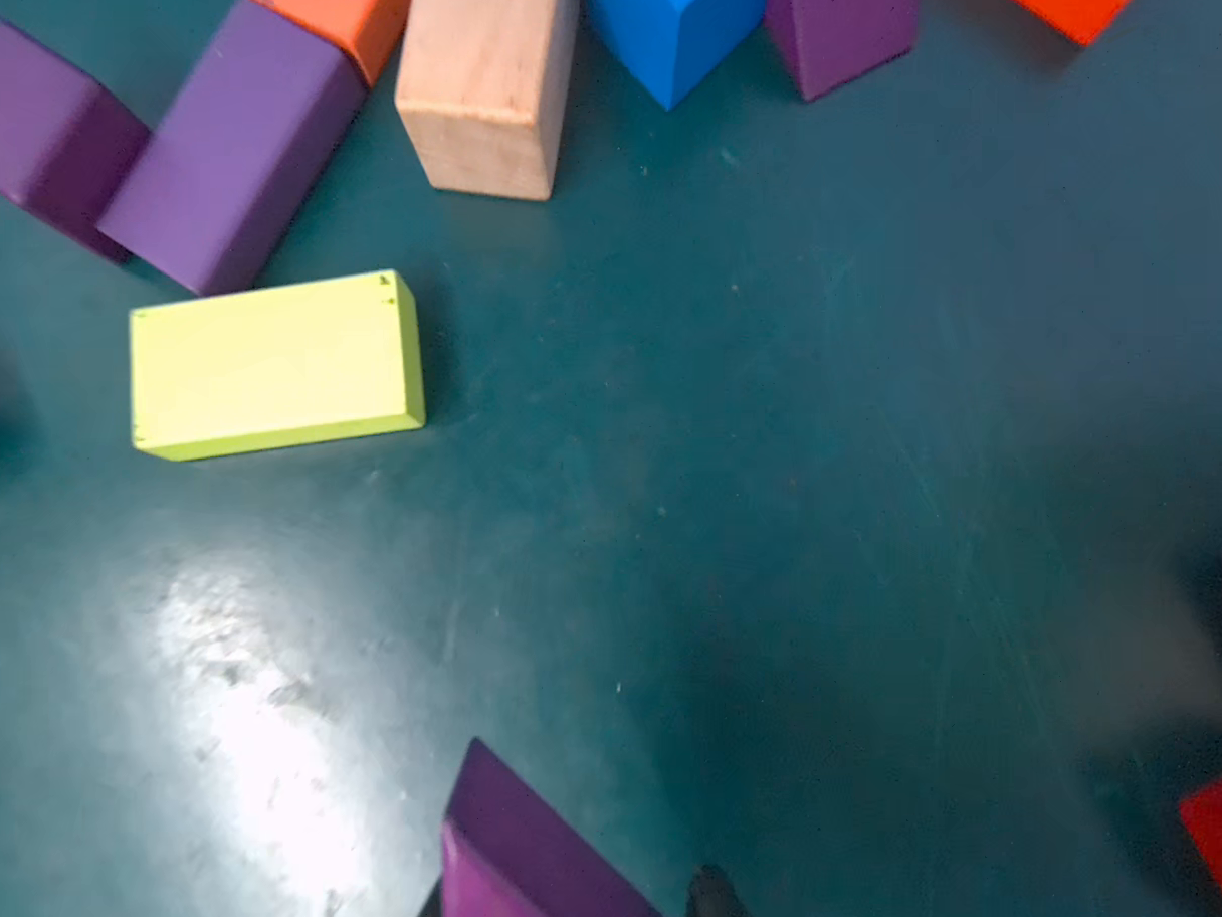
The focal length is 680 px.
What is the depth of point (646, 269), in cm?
15.6
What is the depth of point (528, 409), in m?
0.15
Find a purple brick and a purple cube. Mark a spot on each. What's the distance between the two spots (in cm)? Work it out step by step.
Purple brick: at (272, 95), depth ~ 15.1 cm
Purple cube: at (24, 120), depth ~ 13.9 cm
Offset across the image ~ 4.8 cm
Depth offset = 15.1 - 13.9 = 1.2 cm
Total distance = sqrt(offset across the image**2 + depth offset**2) = sqrt(4.8**2 + 1.2**2) = 4.9 cm
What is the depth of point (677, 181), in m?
0.16
